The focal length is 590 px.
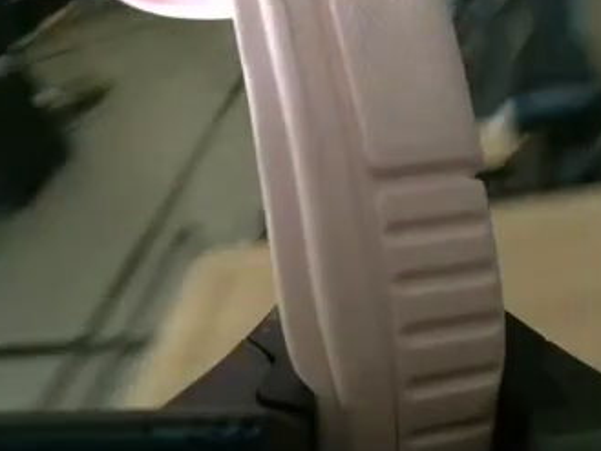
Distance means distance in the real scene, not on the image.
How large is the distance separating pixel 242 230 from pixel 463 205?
97.48 inches

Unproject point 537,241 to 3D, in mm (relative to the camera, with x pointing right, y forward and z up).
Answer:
(170, 416, -12)

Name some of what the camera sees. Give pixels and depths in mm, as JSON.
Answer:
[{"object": "slide", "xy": [373, 188], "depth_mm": 64}]

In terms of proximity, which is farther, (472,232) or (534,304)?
(534,304)

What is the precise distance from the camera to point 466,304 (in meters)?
0.064

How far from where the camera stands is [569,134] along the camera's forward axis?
566 millimetres

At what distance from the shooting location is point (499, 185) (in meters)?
0.662

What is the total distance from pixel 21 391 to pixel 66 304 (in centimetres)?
43.8

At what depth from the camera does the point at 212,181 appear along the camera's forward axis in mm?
2960

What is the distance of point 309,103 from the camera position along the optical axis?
6.4 cm

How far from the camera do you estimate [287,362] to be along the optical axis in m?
0.069

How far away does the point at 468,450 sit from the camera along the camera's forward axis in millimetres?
66

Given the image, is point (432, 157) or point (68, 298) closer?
point (432, 157)

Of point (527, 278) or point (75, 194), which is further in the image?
point (75, 194)

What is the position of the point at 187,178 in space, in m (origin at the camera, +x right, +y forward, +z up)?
(-0.582, 3.101, 0.249)

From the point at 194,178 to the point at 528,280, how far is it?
278.4cm

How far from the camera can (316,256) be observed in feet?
0.208
